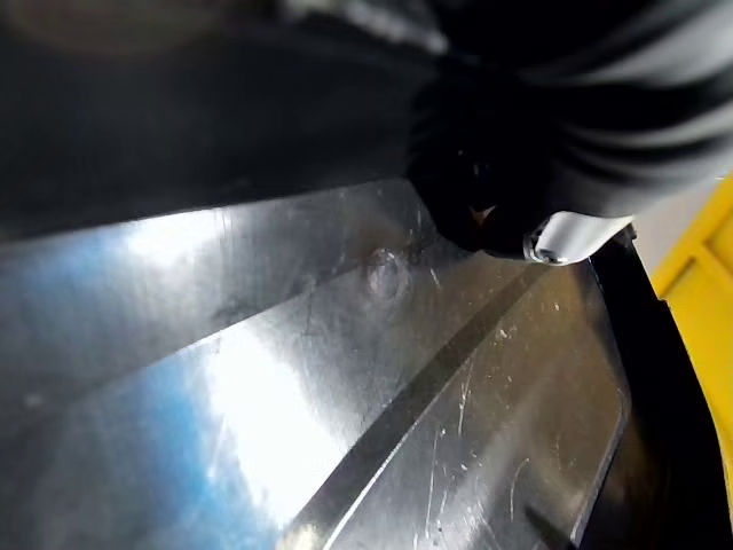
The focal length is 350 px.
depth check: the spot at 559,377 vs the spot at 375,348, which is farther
spot at 559,377
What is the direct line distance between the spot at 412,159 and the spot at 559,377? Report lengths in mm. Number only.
100
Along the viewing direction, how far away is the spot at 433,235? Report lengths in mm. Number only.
109
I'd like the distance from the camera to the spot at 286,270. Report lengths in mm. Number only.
62
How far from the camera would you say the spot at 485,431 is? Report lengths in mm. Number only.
104
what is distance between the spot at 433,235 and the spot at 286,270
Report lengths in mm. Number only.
60
